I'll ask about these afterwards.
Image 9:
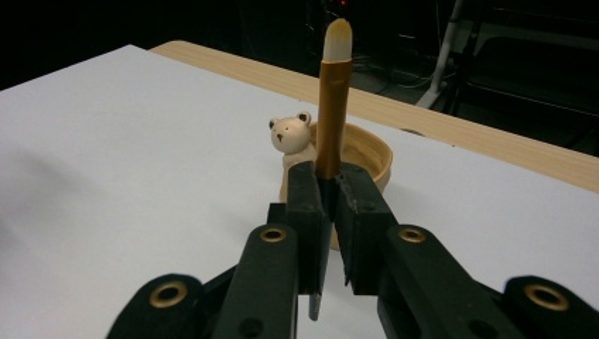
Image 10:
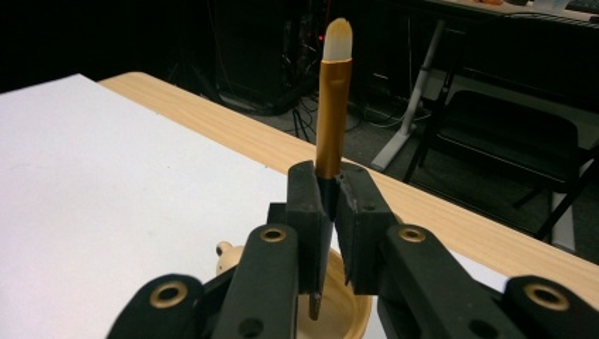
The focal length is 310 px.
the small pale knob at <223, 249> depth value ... 16.3cm
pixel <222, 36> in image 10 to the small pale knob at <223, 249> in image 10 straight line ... 149.3cm
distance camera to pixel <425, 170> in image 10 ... 147.8cm
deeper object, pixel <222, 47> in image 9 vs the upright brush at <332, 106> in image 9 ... pixel <222, 47> in image 9
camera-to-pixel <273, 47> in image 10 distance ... 147.6cm
